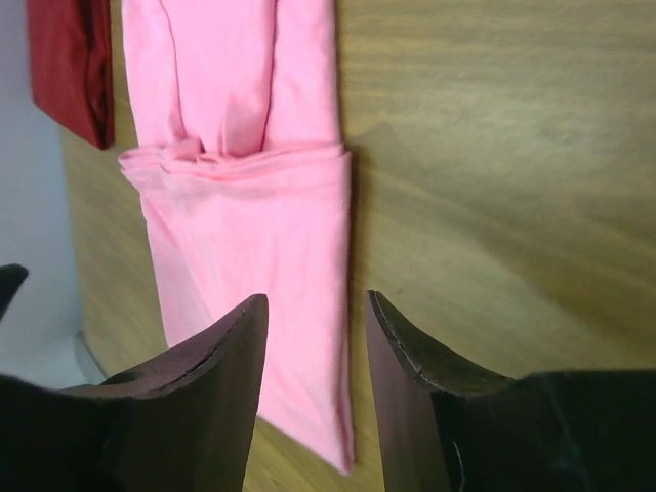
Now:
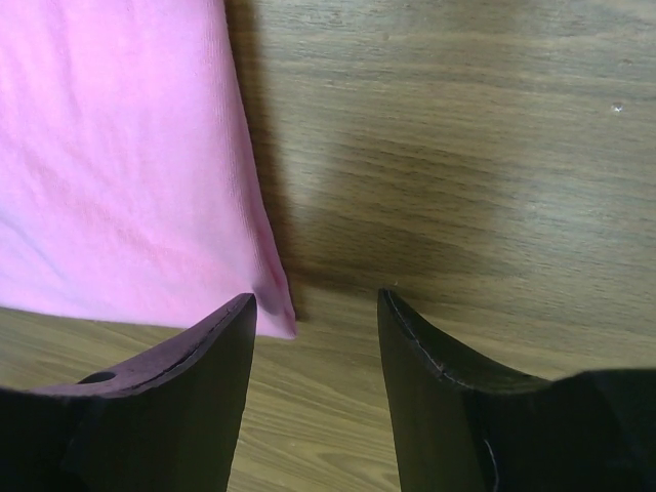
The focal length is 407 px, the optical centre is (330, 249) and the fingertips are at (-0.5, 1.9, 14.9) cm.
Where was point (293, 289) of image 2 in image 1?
[357, 438]
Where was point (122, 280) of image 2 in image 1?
[266, 396]
